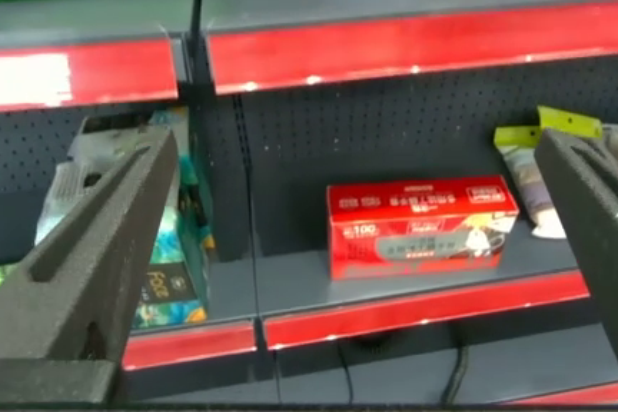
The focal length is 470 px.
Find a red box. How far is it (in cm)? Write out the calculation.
Position in the image: (418, 226)
Edge pixels: (330, 232), (514, 222)
Span in the image = √((514 - 330)² + (232 - 222)²) = 184 px
Real span ≈ 23.6 cm
Depth = focal length × real span / span in the image = 470 × 23.6 / 184 = 60.3 cm
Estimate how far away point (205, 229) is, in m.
0.662
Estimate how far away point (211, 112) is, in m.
0.744
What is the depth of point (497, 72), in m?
0.759
